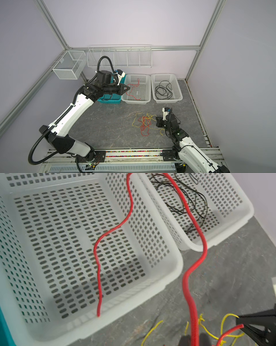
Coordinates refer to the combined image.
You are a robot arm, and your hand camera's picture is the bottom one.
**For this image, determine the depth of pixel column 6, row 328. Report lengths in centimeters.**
29.8

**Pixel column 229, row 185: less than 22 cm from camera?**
No

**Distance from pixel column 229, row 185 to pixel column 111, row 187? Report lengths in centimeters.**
32.7

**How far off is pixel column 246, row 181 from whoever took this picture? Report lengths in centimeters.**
62.2

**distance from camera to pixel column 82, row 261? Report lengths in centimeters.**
43.8

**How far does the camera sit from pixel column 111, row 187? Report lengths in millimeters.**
486

